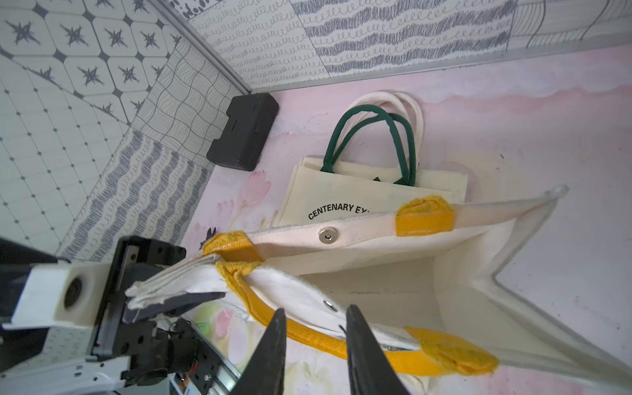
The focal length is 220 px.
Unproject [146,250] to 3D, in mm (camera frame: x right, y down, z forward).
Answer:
(-174, 56, 231)

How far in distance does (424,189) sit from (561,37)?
0.341m

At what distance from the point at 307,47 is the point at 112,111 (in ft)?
1.800

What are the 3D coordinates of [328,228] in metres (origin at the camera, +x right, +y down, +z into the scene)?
(0.010, 0.023, 0.151)

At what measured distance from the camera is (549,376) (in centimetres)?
26.3

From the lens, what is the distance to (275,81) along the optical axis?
786 mm

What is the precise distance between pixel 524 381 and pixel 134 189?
904 millimetres

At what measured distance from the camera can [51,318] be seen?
13.9 centimetres

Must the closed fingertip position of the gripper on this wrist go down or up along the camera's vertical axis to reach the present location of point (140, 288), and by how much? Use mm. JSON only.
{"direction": "down", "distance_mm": 20}

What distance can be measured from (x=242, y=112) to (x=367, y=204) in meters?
0.497

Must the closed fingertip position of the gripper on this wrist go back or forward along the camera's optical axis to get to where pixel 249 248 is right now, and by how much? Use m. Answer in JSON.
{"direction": "forward", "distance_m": 0.070}

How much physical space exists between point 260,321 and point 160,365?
1.555 ft

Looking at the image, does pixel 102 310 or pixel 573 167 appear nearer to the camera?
pixel 102 310

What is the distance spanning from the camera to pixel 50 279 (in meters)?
0.139

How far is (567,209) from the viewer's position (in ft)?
0.996

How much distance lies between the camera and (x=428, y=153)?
16.78 inches

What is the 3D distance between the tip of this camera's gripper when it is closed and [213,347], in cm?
56.9

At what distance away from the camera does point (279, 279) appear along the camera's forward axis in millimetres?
141

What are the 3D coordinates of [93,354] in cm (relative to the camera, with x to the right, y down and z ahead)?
(-18.4, 12.6, 18.5)

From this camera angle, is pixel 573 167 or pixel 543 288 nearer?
pixel 543 288

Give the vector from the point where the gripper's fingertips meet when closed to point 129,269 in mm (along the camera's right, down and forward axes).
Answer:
(-173, 16, 112)

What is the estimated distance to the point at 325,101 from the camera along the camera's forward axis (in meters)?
0.623

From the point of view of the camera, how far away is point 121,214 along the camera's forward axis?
0.636m

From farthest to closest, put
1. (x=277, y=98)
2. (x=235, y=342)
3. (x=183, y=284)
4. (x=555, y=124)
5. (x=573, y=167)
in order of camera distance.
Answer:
(x=277, y=98) → (x=235, y=342) → (x=555, y=124) → (x=573, y=167) → (x=183, y=284)

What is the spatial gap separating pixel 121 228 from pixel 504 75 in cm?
98.5

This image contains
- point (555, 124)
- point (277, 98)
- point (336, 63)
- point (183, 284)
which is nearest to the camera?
point (183, 284)

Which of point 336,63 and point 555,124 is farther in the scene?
point 336,63
